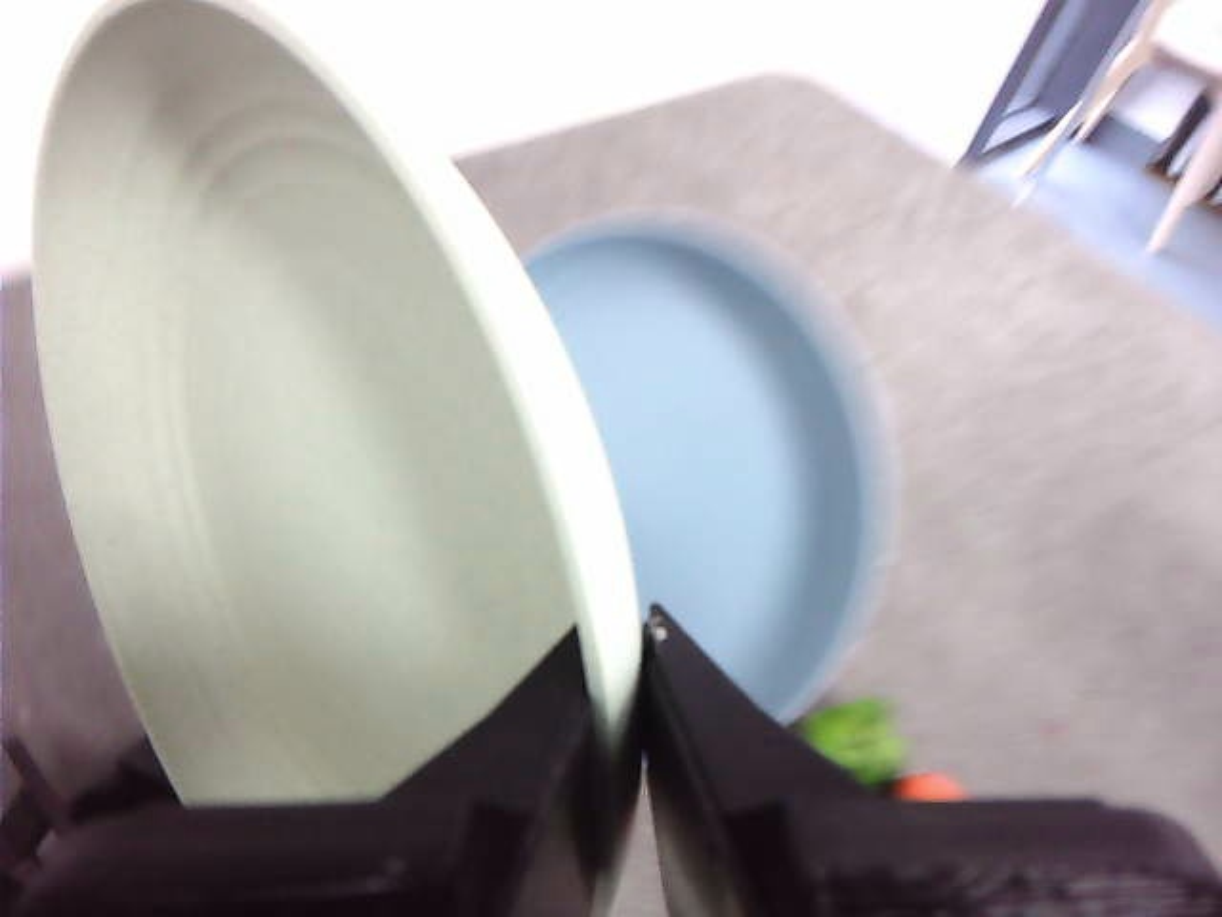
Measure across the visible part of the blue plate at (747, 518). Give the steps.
Physical size ~ 17.8 cm
Edges: (659, 217), (820, 692)
Size in the image = sqrt((820 - 659)**2 + (692 - 217)**2) = 502 px
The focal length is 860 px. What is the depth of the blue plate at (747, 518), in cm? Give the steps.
Depth = focal length * physical size / size in the image = 860 * 17.8 / 502 = 30.5 cm
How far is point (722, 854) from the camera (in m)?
0.071
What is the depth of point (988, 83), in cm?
127.9
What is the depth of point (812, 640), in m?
0.294
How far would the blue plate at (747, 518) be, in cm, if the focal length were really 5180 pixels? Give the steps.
Depth = focal length * physical size / size in the image = 5180 * 17.8 / 502 = 183.7 cm
